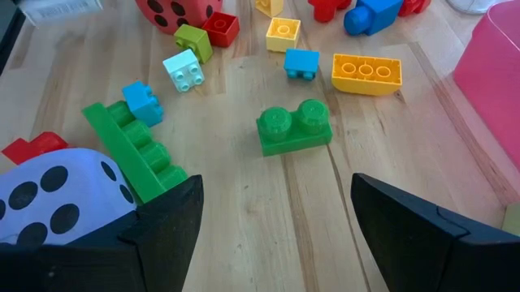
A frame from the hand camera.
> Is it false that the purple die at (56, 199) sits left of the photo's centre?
no
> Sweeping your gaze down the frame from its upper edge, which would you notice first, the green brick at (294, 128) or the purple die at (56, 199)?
the green brick
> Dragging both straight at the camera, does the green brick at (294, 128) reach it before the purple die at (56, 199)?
no
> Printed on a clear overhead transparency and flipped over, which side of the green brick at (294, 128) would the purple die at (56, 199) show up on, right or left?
right
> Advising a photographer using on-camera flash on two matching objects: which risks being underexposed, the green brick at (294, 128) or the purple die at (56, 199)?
the green brick
